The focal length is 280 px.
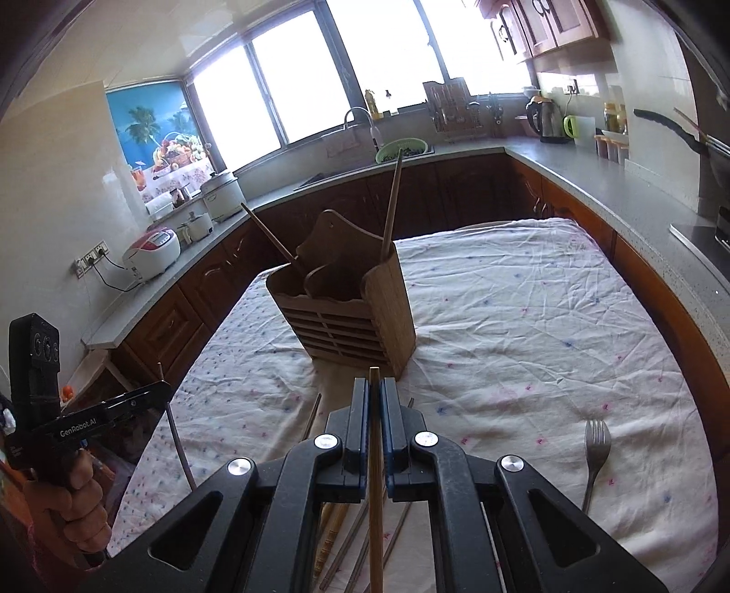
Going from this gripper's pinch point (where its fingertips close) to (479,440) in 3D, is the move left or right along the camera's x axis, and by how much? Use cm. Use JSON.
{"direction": "right", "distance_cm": 10.2}

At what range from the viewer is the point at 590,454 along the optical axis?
6.54 inches

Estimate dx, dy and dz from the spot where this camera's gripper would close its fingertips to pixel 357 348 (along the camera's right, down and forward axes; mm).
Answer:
(-16, 4, 189)

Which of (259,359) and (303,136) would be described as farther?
(303,136)

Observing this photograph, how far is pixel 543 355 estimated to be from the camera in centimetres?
27.8

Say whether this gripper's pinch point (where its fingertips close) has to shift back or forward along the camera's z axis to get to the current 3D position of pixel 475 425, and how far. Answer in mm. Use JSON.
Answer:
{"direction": "forward", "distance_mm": 118}

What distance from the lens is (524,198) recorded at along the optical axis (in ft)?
3.246

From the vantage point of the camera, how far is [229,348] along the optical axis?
0.485m

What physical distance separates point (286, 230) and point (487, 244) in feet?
4.458

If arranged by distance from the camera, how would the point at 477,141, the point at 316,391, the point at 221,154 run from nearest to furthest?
1. the point at 316,391
2. the point at 477,141
3. the point at 221,154

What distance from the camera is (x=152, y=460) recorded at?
12.07 inches

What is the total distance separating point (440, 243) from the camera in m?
0.541

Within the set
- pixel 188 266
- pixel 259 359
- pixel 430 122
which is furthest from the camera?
pixel 430 122

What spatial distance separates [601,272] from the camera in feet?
1.098

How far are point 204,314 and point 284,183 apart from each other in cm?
130.0

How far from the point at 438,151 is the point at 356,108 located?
0.712 meters

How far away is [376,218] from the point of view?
1444mm

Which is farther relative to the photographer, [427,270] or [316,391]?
[427,270]

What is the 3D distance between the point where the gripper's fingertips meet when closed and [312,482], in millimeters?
72

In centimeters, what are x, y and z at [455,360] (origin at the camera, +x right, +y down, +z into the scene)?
(10.0, 5.6, 31.8)

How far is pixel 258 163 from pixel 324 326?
2.157 metres

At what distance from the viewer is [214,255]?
122.5 centimetres

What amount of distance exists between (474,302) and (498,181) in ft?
3.609

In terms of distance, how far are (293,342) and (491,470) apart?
40.6 centimetres

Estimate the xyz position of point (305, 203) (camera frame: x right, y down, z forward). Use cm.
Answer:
(-36.0, -60.9, 144.7)

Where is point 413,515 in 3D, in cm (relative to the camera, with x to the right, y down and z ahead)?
(3.7, 17.5, 19.6)

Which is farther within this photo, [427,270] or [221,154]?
[221,154]
